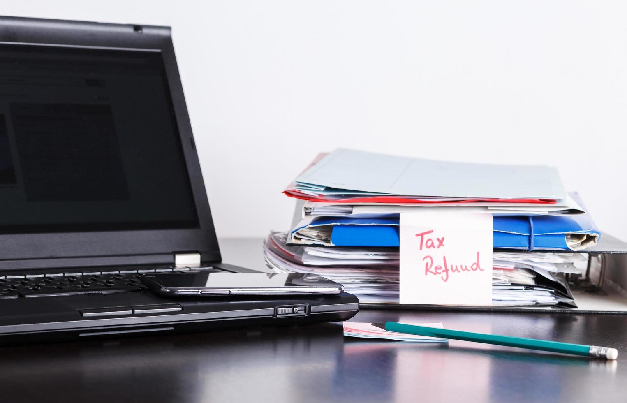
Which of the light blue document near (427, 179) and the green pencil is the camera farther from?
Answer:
The light blue document.
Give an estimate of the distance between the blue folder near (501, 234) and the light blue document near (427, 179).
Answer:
10.5 cm.
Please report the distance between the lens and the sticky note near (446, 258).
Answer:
90.0 cm.
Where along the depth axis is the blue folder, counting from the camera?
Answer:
90.0 cm.
